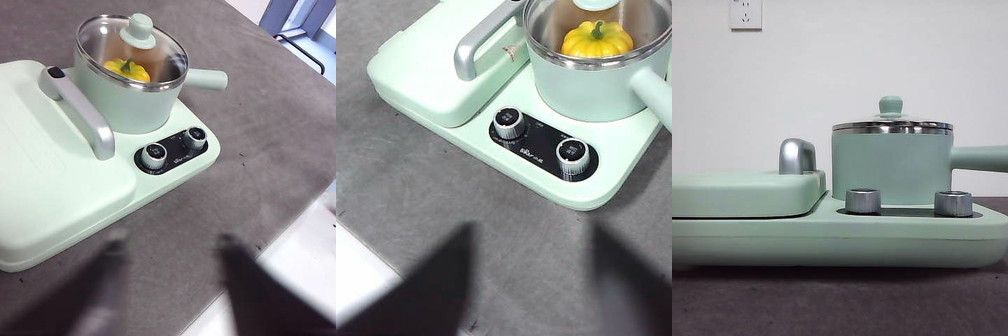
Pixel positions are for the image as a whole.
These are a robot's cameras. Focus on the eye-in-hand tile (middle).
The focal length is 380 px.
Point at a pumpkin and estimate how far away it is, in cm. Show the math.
Location: (598, 40)
Opposite edges: (564, 39), (632, 39)
Size in the image = 632 - 564 = 68 px
Actual size ≈ 7.5 cm
Distance from the camera = focal length * actual size / size in the image = 380 * 7.5 / 68 = 41.9 cm
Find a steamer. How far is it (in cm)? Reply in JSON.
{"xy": [594, 88], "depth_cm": 37.5}
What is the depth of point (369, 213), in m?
0.455
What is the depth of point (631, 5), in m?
0.411
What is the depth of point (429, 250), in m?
0.416
